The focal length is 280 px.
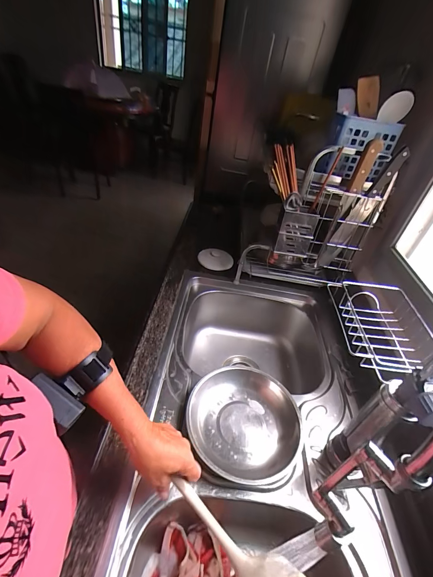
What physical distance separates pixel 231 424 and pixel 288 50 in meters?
1.213

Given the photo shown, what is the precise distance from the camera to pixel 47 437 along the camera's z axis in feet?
0.886

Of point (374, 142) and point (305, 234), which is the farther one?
point (305, 234)

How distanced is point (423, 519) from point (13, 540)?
0.512 meters

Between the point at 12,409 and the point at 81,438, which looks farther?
the point at 81,438

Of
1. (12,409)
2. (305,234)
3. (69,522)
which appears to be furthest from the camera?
(305,234)

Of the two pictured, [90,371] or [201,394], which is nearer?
[90,371]

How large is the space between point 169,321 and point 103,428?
0.891 feet

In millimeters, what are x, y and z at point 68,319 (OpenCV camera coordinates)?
(-183, 39, 350)

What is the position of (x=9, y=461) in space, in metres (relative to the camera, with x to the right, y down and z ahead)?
(-0.157, 0.131, 0.215)

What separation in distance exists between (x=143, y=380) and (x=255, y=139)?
38.93 inches

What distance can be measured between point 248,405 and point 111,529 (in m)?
0.289

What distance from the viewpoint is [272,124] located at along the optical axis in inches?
42.83

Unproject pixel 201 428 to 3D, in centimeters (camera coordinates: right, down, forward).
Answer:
(-2.6, 25.2, 50.9)

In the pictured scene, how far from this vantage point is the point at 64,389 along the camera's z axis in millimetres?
330

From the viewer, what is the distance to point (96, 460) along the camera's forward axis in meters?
0.442

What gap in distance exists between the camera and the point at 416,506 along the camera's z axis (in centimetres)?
41.8

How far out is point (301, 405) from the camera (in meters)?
0.582

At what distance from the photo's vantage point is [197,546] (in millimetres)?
499

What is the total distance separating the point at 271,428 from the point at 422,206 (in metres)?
0.556

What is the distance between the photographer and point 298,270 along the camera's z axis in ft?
2.792

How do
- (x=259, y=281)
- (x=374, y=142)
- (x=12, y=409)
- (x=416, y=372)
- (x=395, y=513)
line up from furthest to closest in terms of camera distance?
(x=259, y=281), (x=374, y=142), (x=395, y=513), (x=416, y=372), (x=12, y=409)

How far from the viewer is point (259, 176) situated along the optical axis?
115.4 cm
